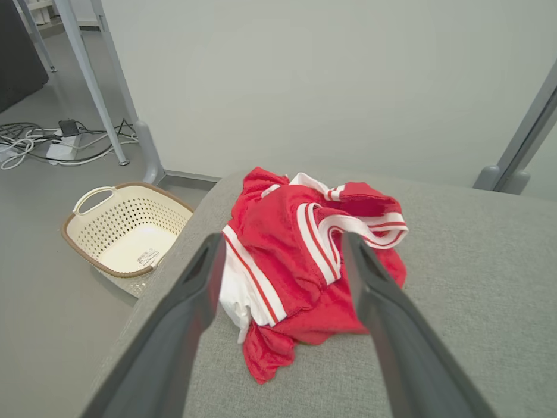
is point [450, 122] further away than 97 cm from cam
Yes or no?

No.

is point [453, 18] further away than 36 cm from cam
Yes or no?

Yes.

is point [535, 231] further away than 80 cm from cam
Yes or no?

No.

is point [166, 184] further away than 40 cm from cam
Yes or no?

Yes.

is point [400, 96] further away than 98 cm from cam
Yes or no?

No.

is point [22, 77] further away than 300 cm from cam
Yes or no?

No.

